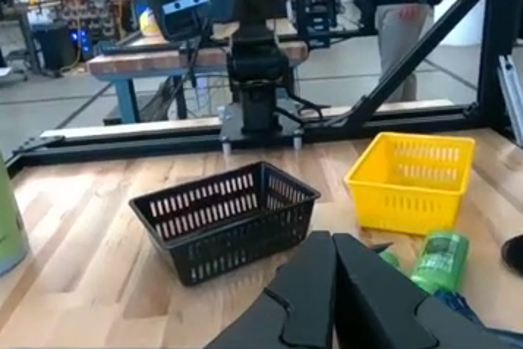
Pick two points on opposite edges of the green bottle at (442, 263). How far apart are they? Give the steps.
Real size ≈ 3.4 cm
Opposite edges: (421, 256), (462, 270)
Size in the image = √((462 − 421)² + (270 − 256)²) = 43 px
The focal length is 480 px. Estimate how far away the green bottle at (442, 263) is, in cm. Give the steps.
Depth = focal length × real size ÷ size in the image = 480 × 3.4 ÷ 43 = 38.0 cm
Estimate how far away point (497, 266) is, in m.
0.42
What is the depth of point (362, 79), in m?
3.68
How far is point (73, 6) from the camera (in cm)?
450.6
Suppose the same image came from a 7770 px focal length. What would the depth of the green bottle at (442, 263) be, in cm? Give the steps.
Depth = focal length × real size ÷ size in the image = 7770 × 3.4 ÷ 43 = 614.4 cm
